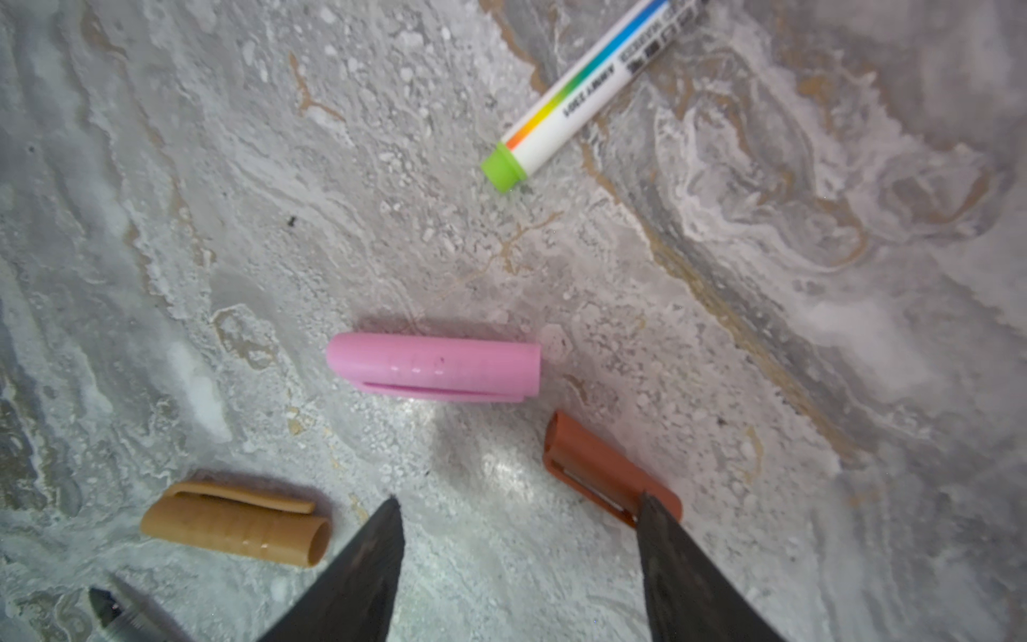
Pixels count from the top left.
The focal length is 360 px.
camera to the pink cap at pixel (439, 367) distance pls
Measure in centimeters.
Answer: 9 cm.
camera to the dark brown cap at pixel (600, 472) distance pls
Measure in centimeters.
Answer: 10 cm.
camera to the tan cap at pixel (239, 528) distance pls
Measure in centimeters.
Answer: 11 cm.
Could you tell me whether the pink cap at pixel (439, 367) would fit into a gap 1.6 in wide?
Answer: Yes.
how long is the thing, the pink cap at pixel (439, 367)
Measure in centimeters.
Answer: 6 cm.
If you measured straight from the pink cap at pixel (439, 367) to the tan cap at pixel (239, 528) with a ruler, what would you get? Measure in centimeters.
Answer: 8 cm.
